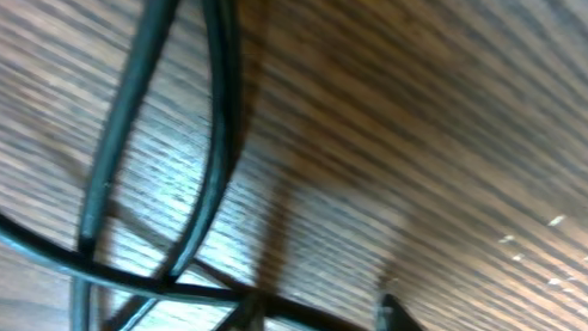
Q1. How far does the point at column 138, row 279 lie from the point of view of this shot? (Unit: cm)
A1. 9

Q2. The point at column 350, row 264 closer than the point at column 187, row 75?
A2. no

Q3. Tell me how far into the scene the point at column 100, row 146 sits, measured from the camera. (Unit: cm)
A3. 8

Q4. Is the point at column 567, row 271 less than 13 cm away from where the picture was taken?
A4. yes

